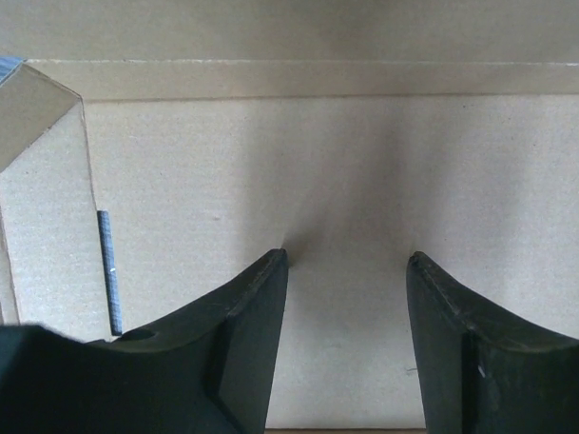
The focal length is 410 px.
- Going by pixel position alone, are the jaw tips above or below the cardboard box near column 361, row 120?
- In the 2D image, the jaw tips are below the cardboard box near column 361, row 120.
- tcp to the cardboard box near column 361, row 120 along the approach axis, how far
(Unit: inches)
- Close to 1.3 inches.
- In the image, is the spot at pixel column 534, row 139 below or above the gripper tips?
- In the image, the spot at pixel column 534, row 139 is above the gripper tips.
